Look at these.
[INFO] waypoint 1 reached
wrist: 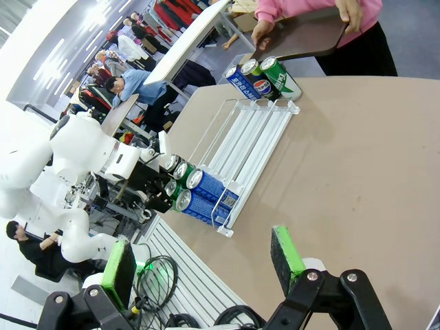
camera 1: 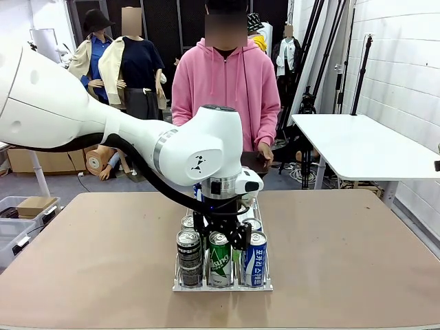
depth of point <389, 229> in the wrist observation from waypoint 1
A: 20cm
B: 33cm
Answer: B
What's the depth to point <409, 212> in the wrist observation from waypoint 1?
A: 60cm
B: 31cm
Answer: B
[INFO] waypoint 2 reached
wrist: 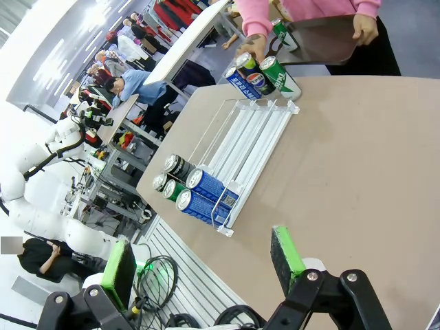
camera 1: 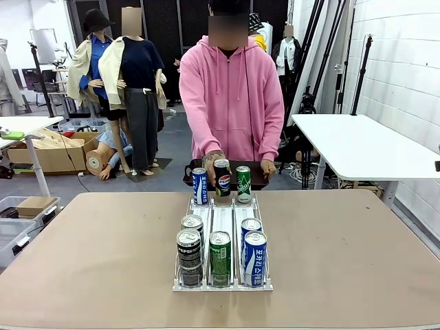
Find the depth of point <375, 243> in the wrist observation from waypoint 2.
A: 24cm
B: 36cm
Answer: B
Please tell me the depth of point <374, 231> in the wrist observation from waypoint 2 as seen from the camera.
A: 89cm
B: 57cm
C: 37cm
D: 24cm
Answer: C
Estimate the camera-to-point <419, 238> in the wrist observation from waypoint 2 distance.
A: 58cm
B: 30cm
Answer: B
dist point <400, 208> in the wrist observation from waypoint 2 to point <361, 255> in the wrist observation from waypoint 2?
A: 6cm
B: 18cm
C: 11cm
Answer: C
